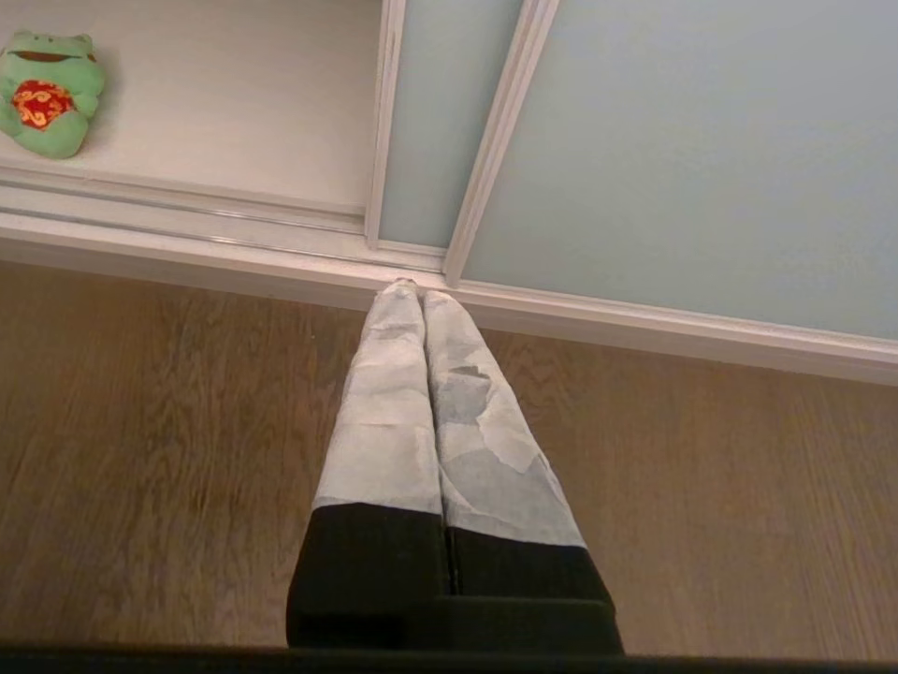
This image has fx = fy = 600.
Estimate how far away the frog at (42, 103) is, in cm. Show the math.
Real span ≈ 15.5 cm
Endpoints: (31, 151), (60, 35)
Span in the image = √((60 − 31)² + (151 − 35)²) = 120 px
Depth = focal length × real span / span in the image = 600 × 15.5 / 120 = 77.5 cm
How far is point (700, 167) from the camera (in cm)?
52.2
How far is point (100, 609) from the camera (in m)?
0.617
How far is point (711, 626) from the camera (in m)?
0.652
